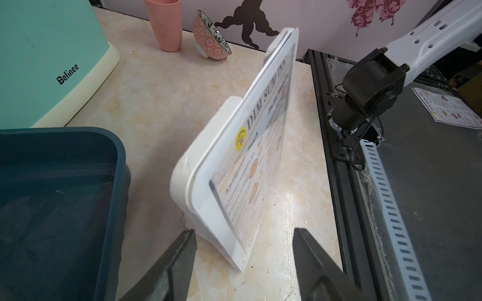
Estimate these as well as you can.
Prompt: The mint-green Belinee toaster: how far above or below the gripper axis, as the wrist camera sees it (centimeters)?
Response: up: 8.1

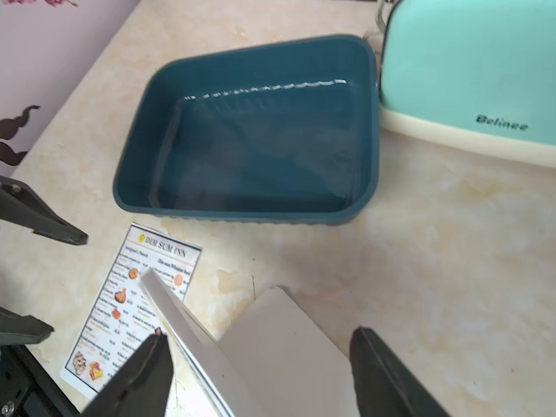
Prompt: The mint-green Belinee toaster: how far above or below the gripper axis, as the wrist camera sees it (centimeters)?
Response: up: 7.0

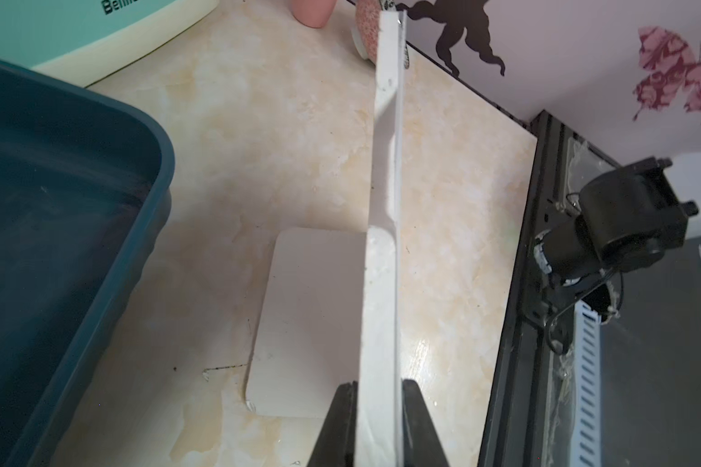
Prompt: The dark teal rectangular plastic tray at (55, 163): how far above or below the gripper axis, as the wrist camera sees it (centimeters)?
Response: up: 2.0

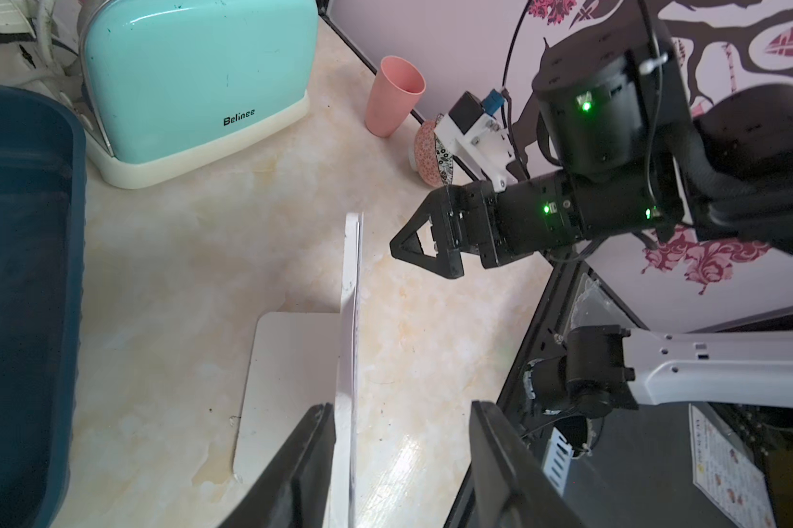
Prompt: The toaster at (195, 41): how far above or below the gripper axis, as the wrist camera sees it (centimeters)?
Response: up: 10.7

